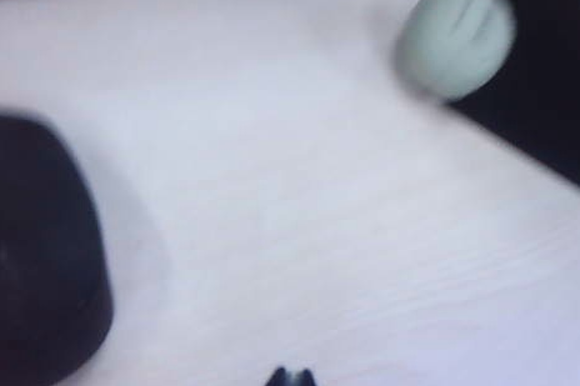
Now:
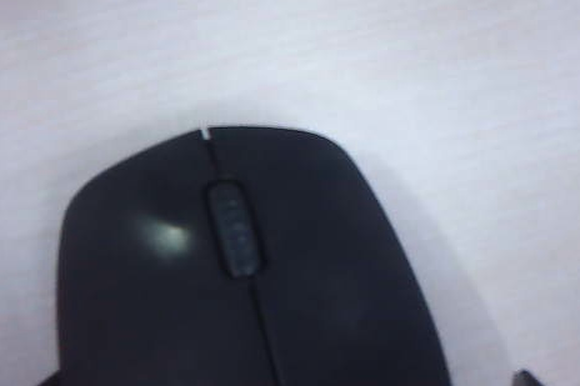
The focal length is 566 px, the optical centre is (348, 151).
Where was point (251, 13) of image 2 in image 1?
[20, 50]
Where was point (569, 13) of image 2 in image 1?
[235, 57]
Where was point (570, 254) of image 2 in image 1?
[228, 183]
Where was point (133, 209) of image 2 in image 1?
out of view
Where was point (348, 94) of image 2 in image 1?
[86, 97]
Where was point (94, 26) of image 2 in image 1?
out of view
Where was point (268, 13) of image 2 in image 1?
[31, 51]
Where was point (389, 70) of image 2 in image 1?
[114, 84]
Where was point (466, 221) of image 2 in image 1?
[163, 166]
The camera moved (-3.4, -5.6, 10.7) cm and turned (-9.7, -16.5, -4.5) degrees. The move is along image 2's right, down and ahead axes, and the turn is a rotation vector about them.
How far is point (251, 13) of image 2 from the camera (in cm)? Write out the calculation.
In image 1: (20, 50)
Lens distortion: small
Corrected for the turn = (20, 50) rotated by (9.7, 16.5, 4.5) degrees = (213, -54)
Disparity in y = -54 − 13 = -67 px
Pixels from centre = -54 − 151 = -205 px
Depth = (focal length × move down − pixels from centre × move ahead) ÷ disparity = (566 × (-5.6) − (-205) × 10.7) ÷ (-67) = (-3169.6 − (-2193.5)) ÷ (-67) = -976.1 ÷ (-67) = 14.6 cm
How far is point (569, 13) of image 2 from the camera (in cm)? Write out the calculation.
In image 1: (235, 57)
Lens distortion: small
Corrected for the turn = (235, 57) rotated by (9.7, 16.5, 4.5) degrees = (410, -46)
Disparity in x = 410 − 569 = -159 px
Pixels from centre = 410 − 348 = 62 px
Depth = (focal length × move right − pixels from centre × move ahead) ÷ disparity = (566 × (-3.4) − 62 × 10.7) ÷ (-159) = (-1924.4 − 663.4) ÷ (-159) = -2587.8 ÷ (-159) = 16.3 cm
